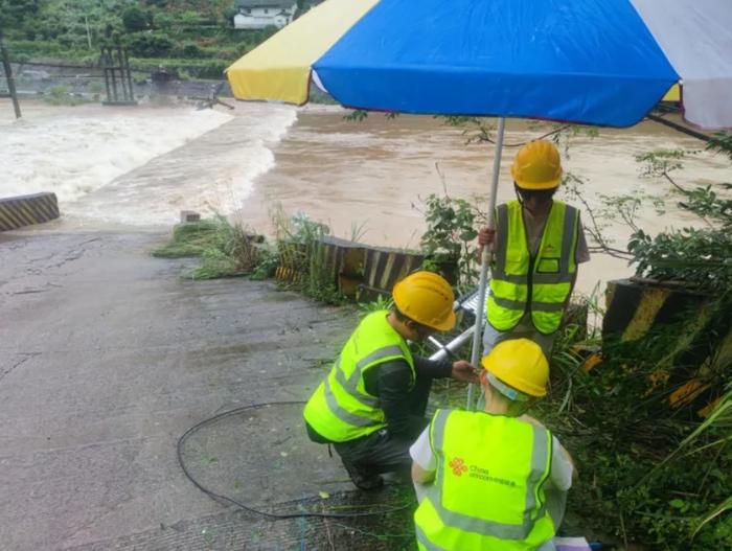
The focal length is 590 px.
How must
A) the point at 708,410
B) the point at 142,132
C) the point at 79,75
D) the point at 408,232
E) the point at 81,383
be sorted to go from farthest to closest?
the point at 79,75 > the point at 142,132 > the point at 408,232 > the point at 81,383 > the point at 708,410

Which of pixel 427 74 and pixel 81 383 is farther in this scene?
pixel 81 383

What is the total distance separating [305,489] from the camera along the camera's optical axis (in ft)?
9.48

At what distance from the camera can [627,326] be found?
3557 mm

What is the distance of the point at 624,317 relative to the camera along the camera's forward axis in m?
3.57

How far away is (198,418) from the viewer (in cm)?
359

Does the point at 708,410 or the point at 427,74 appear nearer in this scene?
the point at 427,74

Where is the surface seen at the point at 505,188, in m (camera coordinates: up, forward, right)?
(2.35, 15.98, 3.79)

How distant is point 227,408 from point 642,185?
16.3 m

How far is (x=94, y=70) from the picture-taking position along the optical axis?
50406 millimetres

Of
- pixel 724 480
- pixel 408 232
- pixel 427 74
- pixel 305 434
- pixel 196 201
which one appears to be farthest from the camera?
pixel 196 201

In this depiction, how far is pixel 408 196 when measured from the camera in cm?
1585

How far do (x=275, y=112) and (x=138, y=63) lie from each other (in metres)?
22.0

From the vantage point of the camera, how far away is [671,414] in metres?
2.96

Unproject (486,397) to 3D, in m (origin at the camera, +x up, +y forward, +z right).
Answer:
(-0.40, 1.93, 0.40)

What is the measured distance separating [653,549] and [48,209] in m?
12.9

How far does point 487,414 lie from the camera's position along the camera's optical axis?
1803 mm

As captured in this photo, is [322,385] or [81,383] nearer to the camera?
[322,385]

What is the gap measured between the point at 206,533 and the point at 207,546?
78 millimetres

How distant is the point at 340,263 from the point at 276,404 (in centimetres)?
228

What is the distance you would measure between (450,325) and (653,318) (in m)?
1.58

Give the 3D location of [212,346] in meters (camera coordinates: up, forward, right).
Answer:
(-0.58, 4.81, -1.25)

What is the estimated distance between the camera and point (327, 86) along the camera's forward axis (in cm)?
221
